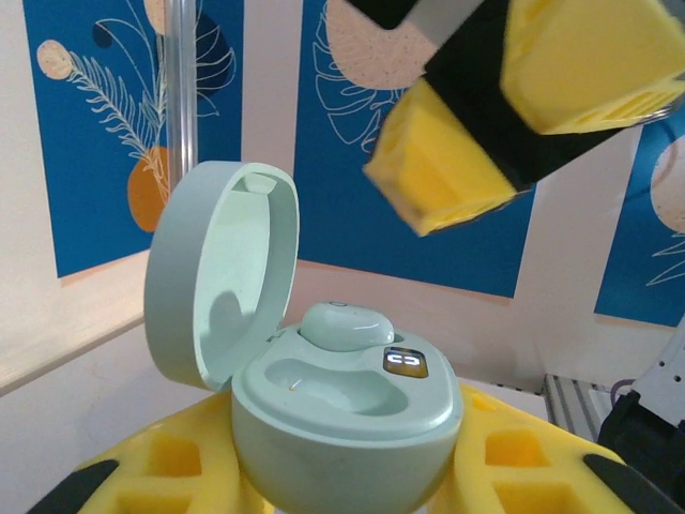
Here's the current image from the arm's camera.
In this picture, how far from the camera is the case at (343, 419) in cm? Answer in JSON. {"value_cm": 5.8}
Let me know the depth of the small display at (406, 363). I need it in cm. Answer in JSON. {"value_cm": 8.5}
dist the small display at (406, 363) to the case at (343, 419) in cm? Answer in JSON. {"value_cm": 3.0}
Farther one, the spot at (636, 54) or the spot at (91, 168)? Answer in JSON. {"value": "spot at (91, 168)"}
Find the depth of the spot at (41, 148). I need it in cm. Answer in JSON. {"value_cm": 57.7}
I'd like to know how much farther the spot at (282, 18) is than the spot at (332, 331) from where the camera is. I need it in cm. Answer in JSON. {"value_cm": 63.4}
